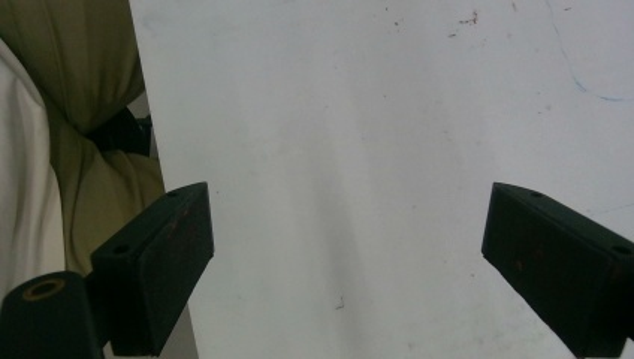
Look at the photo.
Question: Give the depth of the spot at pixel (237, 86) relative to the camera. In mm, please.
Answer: 234mm.

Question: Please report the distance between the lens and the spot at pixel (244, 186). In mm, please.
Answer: 228mm.

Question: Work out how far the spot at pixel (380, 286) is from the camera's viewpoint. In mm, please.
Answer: 222mm.

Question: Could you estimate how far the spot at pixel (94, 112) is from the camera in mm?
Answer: 416mm.

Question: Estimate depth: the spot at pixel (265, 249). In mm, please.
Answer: 224mm.

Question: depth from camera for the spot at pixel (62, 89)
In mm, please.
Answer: 378mm.

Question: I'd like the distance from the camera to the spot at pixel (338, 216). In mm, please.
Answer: 226mm.

